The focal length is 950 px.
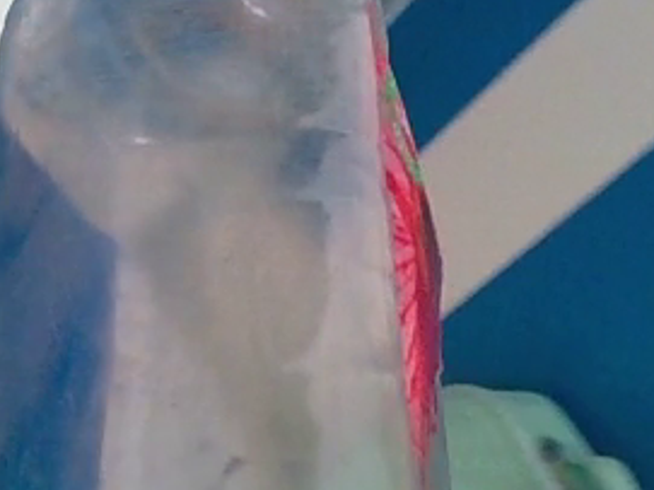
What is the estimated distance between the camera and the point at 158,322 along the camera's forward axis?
0.085 metres

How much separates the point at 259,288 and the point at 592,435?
671 mm

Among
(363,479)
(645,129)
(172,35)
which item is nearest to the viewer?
(363,479)

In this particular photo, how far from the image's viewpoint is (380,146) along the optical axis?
10.2 cm

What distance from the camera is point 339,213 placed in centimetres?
9.5

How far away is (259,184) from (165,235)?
0.44 inches

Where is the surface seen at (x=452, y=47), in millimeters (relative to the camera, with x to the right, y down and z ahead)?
(95, -154, 758)

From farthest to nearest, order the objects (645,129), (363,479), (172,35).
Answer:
(645,129), (172,35), (363,479)

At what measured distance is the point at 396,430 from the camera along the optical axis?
88 mm

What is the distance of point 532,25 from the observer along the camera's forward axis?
726mm

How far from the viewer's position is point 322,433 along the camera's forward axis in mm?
83

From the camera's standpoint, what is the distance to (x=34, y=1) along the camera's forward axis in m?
0.109

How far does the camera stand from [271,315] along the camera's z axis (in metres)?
0.088

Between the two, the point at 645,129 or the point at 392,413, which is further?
the point at 645,129

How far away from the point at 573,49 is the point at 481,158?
102 mm

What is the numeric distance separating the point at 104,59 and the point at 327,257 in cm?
3.4

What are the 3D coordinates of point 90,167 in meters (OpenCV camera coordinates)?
(-0.024, -0.008, 0.094)

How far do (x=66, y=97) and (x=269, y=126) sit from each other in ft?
0.072

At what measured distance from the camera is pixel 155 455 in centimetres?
7.9

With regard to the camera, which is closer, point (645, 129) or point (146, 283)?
point (146, 283)

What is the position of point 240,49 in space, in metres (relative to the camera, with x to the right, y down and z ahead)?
(-0.010, -0.021, 0.103)

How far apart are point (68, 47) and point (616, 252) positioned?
2.111 ft
